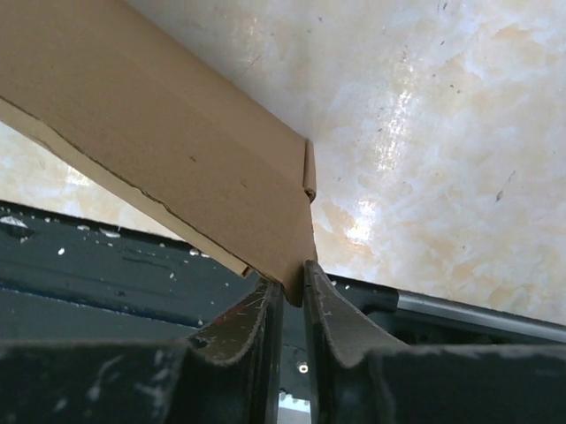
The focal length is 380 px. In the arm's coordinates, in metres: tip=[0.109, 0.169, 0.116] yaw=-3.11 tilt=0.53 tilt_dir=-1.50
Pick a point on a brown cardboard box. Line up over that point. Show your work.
Brown cardboard box: at (65, 65)
Where the gripper would land: (300, 190)
Error right in the picture ~ -0.084 m
Error up in the picture ~ 0.073 m
Picture right, in the arm's axes = (cos(yaw), sin(yaw)) = (cos(-3.11), sin(-3.11)) = (-1.000, -0.032)
Picture up, in the arm's axes = (-sin(yaw), cos(yaw)) = (0.032, -1.000)
Move = error right * picture right + error up * picture up = -0.084 * (-1.000, -0.032) + 0.073 * (0.032, -1.000) = (0.086, -0.070) m
New position = tip + move = (0.109, 0.169) + (0.086, -0.070) = (0.195, 0.099) m
Length of the move = sqrt(0.086**2 + (-0.070)**2) = 0.111 m
Already lined up (within 0.02 m)? 0.111 >= 0.02, so no
